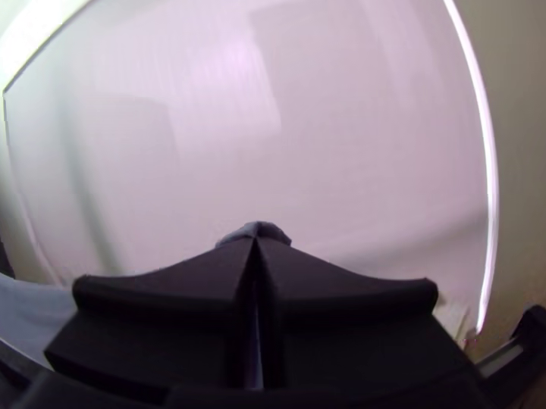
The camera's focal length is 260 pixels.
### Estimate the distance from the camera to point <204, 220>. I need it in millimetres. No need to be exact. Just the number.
740

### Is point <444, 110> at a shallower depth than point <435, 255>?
yes

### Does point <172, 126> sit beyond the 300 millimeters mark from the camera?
yes

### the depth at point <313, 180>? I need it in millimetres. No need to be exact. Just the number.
677

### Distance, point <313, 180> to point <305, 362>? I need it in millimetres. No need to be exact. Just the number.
656

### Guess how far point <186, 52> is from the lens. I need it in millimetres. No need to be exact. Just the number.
604

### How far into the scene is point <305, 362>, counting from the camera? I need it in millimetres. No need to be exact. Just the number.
35

